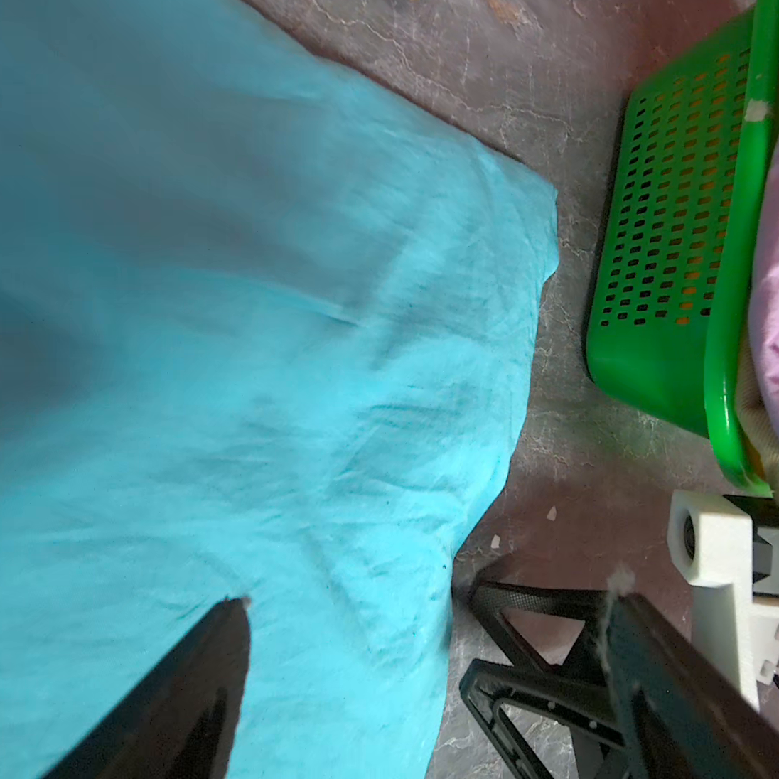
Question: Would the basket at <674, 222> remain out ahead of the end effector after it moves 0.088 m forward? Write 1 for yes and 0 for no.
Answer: 1

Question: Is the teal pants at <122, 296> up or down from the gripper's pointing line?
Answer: up

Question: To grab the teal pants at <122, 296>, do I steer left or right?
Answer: left

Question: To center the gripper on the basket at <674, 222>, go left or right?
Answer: right

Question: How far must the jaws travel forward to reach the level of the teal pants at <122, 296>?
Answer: 5.7 cm

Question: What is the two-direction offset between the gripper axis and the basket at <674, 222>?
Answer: 12.7 cm right; 3.1 cm up

